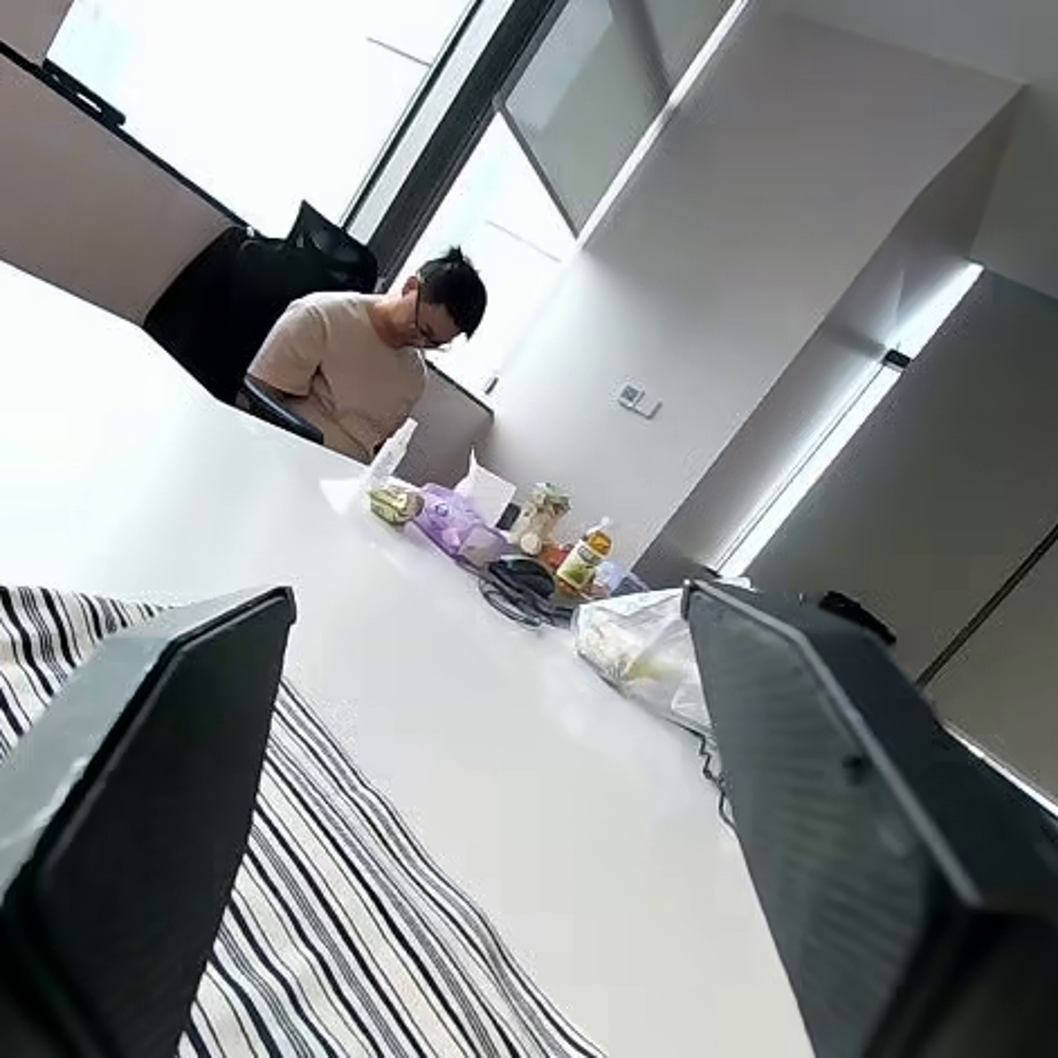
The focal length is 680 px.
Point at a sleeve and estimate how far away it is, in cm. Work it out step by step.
Location: (288, 360)
Edge pixels: (267, 335), (319, 361)
Size in pixels = √((319 − 267)² + (361 − 335)²) = 58 px
True size ≈ 13.5 cm
Distance = focal length × true size / size in pixels = 680 × 13.5 / 58 = 158.3 cm
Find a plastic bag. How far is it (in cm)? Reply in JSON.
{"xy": [632, 641], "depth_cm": 91.4}
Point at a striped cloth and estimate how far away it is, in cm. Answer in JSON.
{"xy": [353, 951], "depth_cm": 25.7}
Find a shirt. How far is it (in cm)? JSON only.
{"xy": [353, 385], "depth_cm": 172.2}
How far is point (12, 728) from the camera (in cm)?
24.5
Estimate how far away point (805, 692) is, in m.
0.071
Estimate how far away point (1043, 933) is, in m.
0.046
